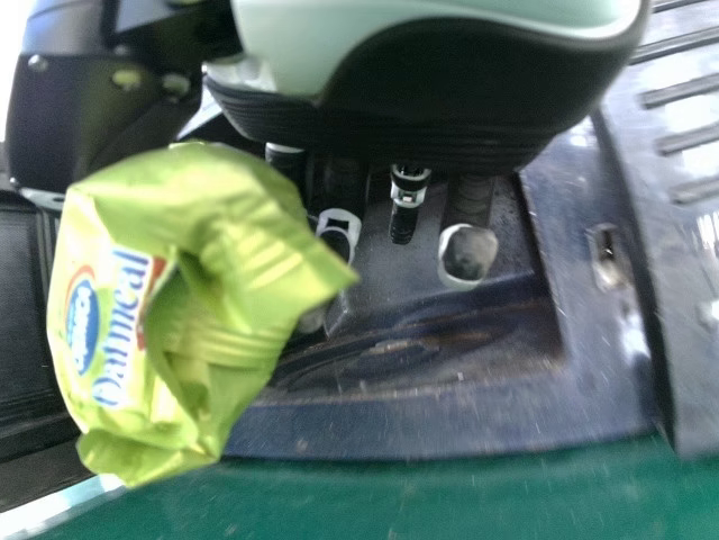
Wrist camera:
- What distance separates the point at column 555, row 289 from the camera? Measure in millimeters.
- It's roughly 168 mm from the lens.
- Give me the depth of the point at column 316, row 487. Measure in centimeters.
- Roughly 19.5 cm from the viewpoint.
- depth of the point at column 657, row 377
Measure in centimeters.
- Its depth is about 14.1 cm.
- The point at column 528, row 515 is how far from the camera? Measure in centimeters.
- Maybe 13.9 cm.
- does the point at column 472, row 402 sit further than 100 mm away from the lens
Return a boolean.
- true
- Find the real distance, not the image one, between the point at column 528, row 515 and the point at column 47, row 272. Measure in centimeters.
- They're about 34.6 cm apart.
